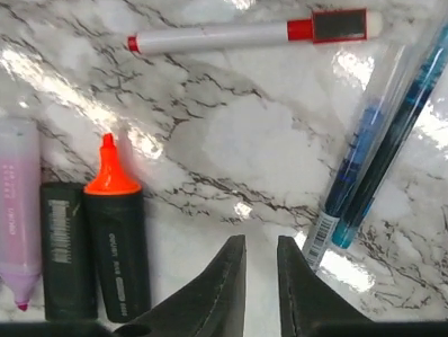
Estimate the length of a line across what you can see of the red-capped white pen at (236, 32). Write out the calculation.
Real size ≈ 11.1 cm
Endpoints: (127, 39), (383, 23)
Apparent size = √((383 − 127)² + (39 − 23)²) = 256 px
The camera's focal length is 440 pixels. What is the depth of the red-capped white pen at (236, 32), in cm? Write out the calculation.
Depth = focal length × real size ÷ apparent size = 440 × 11.1 ÷ 256 = 19.1 cm
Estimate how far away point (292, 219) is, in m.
0.223
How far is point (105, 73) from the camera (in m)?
0.206
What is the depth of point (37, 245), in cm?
22.4
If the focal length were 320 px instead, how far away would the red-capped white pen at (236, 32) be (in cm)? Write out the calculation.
Depth = focal length × real size ÷ apparent size = 320 × 11.1 ÷ 256 = 13.9 cm
